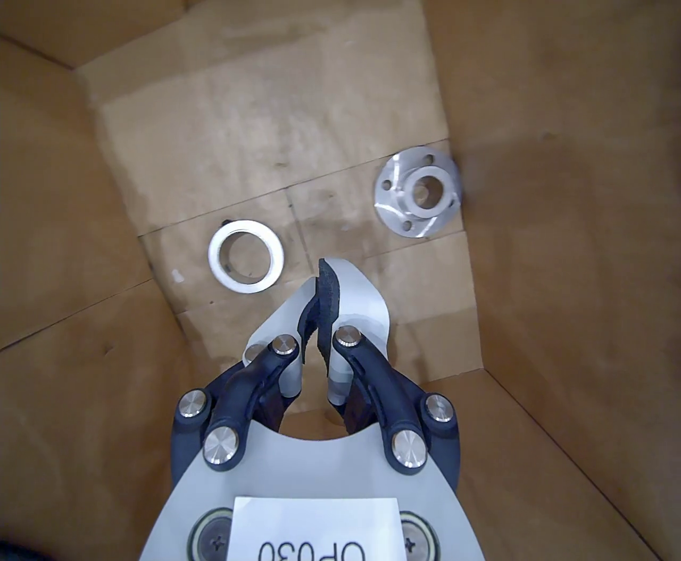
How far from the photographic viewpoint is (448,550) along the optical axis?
0.212 ft

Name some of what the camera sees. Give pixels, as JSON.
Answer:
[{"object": "flat metal ring", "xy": [246, 256]}, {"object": "flanged metal hub", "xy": [416, 192]}]
